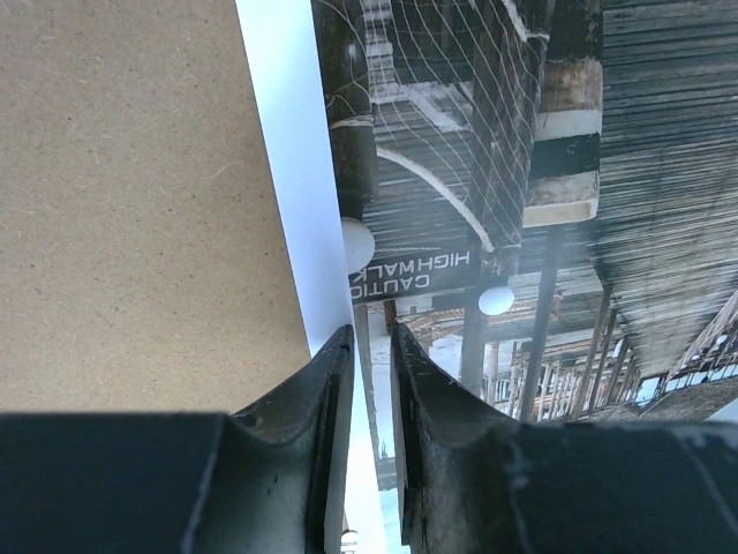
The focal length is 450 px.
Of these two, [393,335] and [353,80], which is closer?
[353,80]

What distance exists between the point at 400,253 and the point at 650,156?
81 mm

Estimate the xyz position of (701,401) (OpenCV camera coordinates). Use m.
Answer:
(0.153, 0.058, 0.210)

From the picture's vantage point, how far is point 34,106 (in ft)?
0.35

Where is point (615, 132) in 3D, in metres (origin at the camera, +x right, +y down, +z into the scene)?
(0.069, -0.042, 0.130)

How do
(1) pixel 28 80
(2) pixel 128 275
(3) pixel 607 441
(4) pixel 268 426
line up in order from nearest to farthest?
(3) pixel 607 441, (4) pixel 268 426, (1) pixel 28 80, (2) pixel 128 275

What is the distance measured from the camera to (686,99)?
12.7 centimetres

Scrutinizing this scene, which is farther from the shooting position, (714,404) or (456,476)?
(714,404)

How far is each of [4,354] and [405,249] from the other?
0.13 meters

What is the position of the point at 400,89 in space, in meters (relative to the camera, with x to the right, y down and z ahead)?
(0.006, -0.049, 0.116)

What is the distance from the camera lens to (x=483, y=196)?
13.6 centimetres

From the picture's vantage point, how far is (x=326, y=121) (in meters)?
0.12

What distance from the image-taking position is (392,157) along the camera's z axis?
0.413ft

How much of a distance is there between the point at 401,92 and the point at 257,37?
0.04 metres

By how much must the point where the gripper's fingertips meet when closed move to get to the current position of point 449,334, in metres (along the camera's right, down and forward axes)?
(0.028, 0.000, 0.013)

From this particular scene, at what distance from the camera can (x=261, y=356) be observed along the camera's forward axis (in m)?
0.15

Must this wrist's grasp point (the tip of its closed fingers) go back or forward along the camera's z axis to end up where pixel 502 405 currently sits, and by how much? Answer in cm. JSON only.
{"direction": "forward", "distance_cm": 3.7}

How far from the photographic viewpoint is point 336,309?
14.7 centimetres

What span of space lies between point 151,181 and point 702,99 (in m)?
0.15

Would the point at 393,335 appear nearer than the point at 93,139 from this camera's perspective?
No

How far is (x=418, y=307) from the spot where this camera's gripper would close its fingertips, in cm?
1.9

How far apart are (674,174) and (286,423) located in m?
0.14

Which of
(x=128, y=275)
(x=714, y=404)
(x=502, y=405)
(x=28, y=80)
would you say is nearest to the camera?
(x=28, y=80)

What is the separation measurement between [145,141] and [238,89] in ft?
0.09

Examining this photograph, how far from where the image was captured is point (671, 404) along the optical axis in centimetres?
20.8

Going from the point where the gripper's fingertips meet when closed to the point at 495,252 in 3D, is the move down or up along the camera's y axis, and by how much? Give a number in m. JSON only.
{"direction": "up", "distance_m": 0.028}

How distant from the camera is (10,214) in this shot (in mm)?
117
